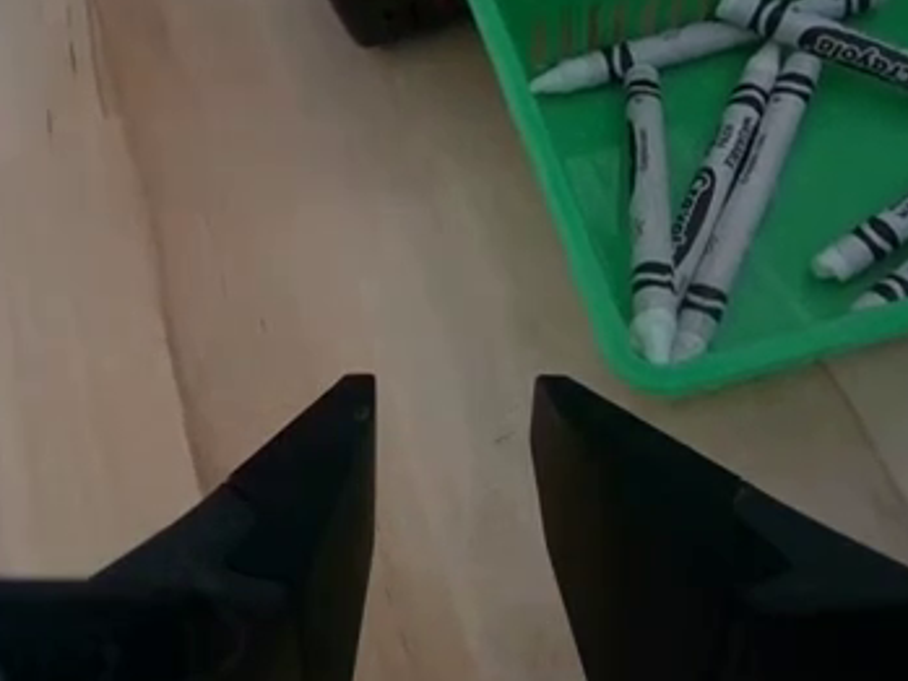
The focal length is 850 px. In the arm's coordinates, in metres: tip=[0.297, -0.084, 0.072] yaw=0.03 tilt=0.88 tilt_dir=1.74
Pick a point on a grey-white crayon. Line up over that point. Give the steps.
Grey-white crayon: at (753, 9)
Going straight down, the gripper lands at: (498, 545)
Gap right in the image: about 0.070 m
Gap up in the image: about 0.118 m
Image right, in the arm's axes = (cos(yaw), sin(yaw)) = (cos(0.03), sin(0.03)) = (1.000, 0.030)
Image up, in the arm's axes = (-sin(yaw), cos(yaw)) = (-0.030, 1.000)
Move = gap right * image right + gap up * image up = 0.070 * (1.000, 0.030) + 0.118 * (-0.030, 1.000) = (0.066, 0.120) m
New position = tip + move = (0.297, -0.084) + (0.066, 0.120) = (0.363, 0.036) m
Length of the move = sqrt(0.066^2 + 0.120^2) = 0.137 m
Lined up before moving (within 0.02 m)? 0.137 >= 0.02, so no
